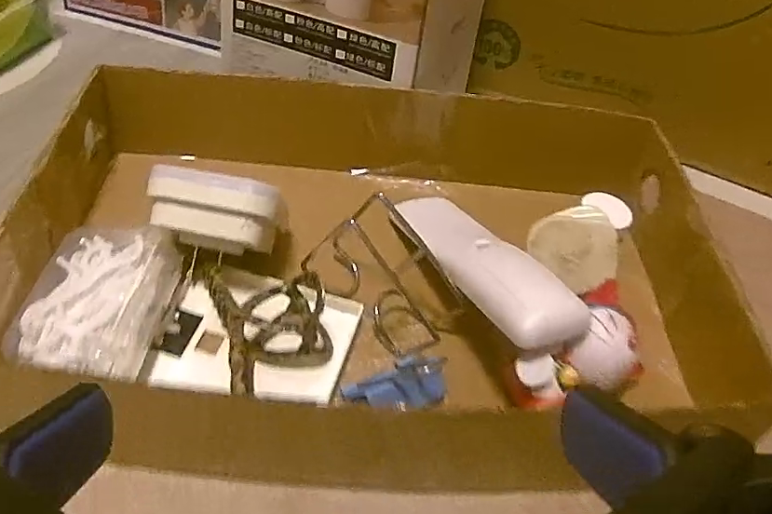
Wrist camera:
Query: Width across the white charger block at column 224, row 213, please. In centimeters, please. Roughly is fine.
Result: Around 3 cm
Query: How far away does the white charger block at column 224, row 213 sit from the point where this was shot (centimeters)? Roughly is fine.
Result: Around 32 cm
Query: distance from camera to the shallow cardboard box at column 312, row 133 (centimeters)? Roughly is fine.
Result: Around 41 cm
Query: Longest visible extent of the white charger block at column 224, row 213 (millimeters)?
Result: Around 62 mm
